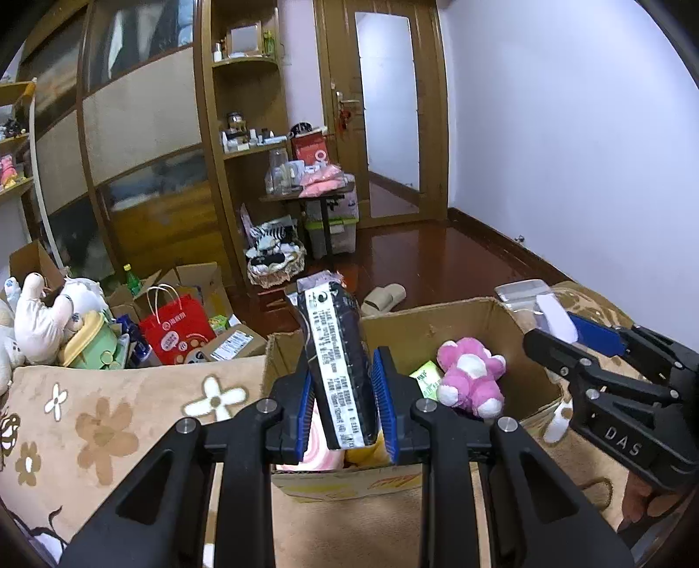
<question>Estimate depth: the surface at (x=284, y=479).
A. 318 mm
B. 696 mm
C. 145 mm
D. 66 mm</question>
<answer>C</answer>
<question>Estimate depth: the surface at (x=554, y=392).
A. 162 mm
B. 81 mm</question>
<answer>A</answer>
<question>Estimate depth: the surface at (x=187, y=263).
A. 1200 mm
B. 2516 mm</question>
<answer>A</answer>
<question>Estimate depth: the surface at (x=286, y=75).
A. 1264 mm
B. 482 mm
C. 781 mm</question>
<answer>A</answer>
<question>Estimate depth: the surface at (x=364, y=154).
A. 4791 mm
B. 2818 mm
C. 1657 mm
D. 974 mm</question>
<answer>C</answer>
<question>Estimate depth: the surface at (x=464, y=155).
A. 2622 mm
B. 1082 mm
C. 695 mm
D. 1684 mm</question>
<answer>D</answer>
